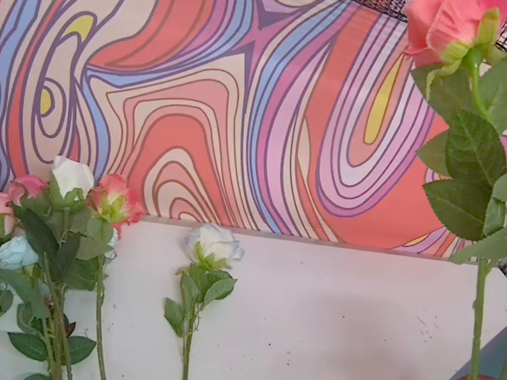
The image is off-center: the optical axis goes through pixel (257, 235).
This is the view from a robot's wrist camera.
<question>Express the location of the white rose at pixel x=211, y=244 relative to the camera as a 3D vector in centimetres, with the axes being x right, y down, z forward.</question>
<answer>-7.0, 1.3, 58.9</answer>
